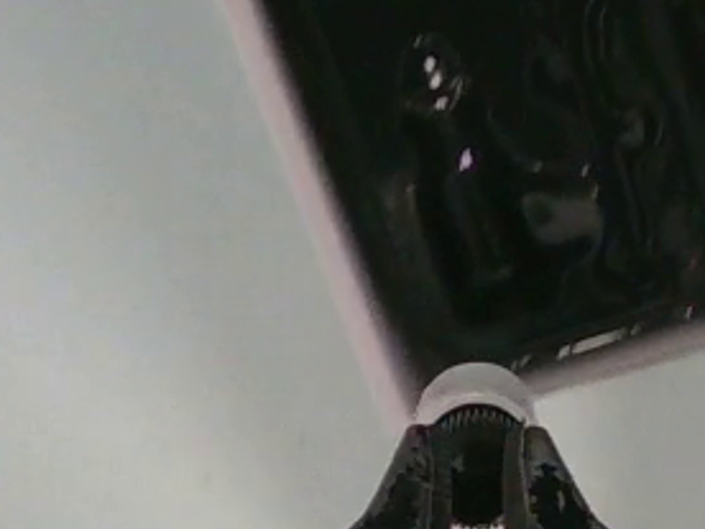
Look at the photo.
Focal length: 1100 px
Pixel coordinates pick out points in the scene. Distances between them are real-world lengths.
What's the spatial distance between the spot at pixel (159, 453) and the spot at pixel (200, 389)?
24 millimeters

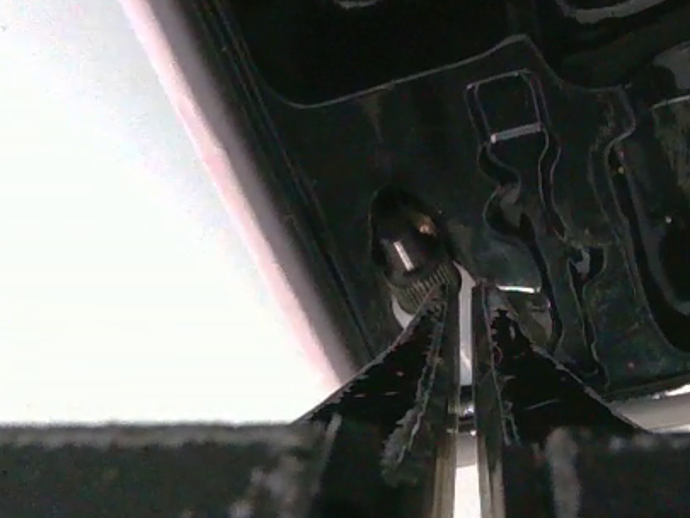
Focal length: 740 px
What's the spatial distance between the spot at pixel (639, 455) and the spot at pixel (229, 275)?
225 millimeters

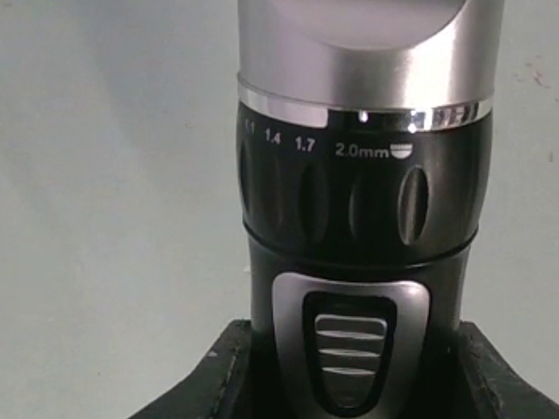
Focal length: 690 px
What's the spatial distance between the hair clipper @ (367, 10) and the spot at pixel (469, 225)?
36 millimeters

